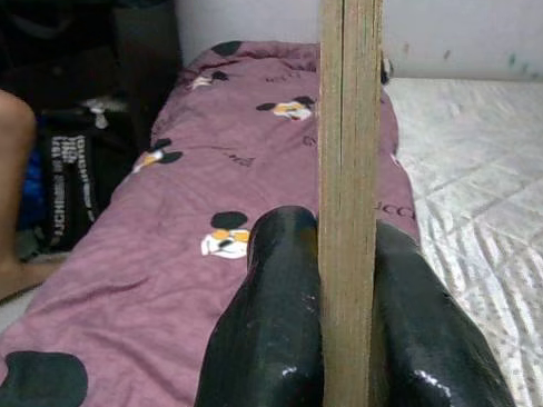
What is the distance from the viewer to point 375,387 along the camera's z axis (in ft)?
0.208

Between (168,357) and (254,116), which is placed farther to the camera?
(254,116)

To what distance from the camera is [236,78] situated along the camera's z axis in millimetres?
1198

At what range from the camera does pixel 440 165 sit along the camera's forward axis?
85.0cm

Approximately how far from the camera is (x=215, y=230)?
67.1 cm

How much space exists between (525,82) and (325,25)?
1410 millimetres

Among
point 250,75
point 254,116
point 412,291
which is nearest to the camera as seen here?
point 412,291

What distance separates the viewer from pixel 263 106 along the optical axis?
1035 mm

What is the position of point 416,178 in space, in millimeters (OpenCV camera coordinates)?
(265, -46, 809)

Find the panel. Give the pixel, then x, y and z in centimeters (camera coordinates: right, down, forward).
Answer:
(349, 145), at (1.2, -0.9, 6.7)

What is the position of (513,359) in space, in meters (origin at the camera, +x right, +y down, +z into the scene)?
(0.264, 0.171, 0.472)

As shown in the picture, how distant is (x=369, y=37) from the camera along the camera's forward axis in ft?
0.223

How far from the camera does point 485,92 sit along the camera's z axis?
46.40 inches

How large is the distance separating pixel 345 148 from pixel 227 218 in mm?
637

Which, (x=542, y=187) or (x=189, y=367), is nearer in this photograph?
(x=189, y=367)

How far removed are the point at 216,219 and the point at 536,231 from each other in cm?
48.9

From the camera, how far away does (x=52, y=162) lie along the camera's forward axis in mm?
1176

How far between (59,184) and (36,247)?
194mm
